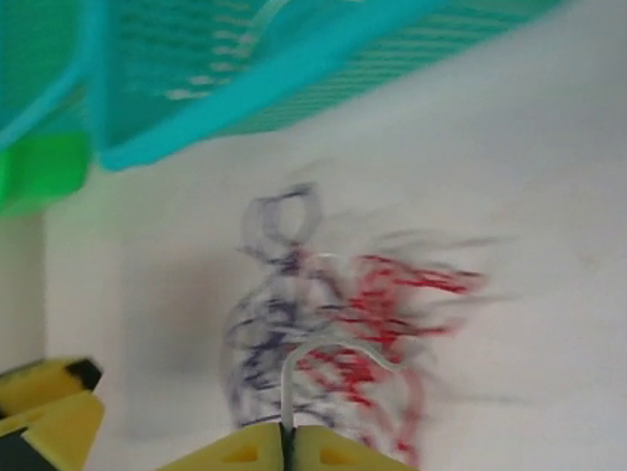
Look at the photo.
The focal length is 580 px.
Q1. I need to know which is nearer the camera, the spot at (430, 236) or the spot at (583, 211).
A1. the spot at (583, 211)

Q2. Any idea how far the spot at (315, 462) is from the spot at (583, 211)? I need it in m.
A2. 0.176 meters

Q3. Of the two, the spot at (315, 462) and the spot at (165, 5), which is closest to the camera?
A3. the spot at (315, 462)

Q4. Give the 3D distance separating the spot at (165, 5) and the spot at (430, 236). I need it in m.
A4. 0.209 meters

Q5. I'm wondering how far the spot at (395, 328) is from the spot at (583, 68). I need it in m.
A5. 0.138 meters

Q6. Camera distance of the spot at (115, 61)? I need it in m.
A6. 0.320 meters

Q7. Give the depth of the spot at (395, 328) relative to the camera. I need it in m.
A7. 0.282 meters

